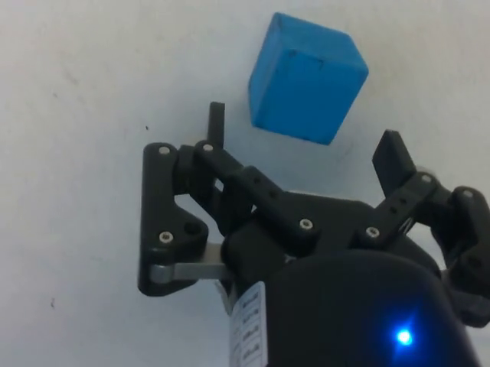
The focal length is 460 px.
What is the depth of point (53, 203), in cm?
35.6
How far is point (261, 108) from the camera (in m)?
0.253
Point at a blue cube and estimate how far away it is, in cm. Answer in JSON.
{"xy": [307, 77], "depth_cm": 24.2}
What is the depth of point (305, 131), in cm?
26.3
